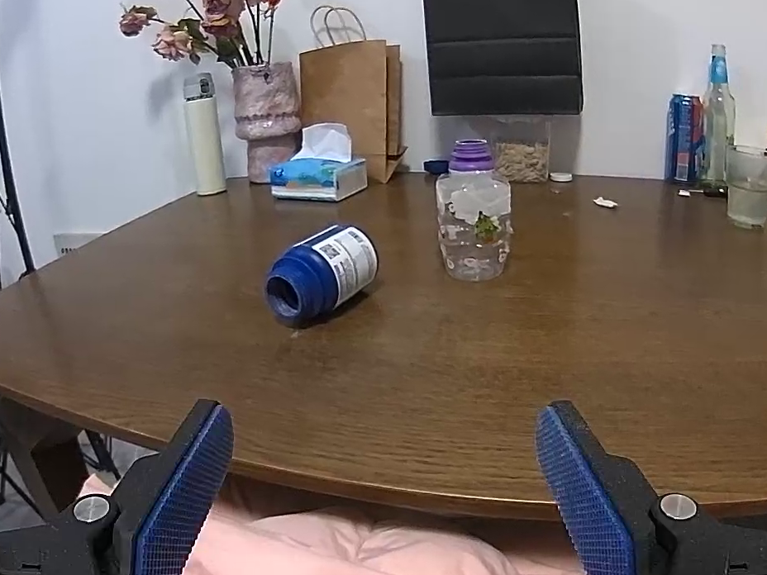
Prompt: With only rightward moves allowed in the camera's view, which of the cup @ x=753, y=168 or the vase @ x=266, y=94 should be moved to close the gap between them?
Response: the vase

Prompt: Suppose wrapping paper unrolled sideways across the frame reached the blue bottle @ x=331, y=265 first and the cup @ x=753, y=168 second. Which edge, right or left, did it start at?
Response: left

Prompt: If someone wrote a minus sign in front of their answer for the length of the vase @ x=266, y=94 minus the length of the blue bottle @ x=331, y=265, did they err?
Response: yes

Prompt: Which would leave less of the scene visible when the robot holds it up to its camera, the vase @ x=266, y=94 or the blue bottle @ x=331, y=265?
Response: the vase

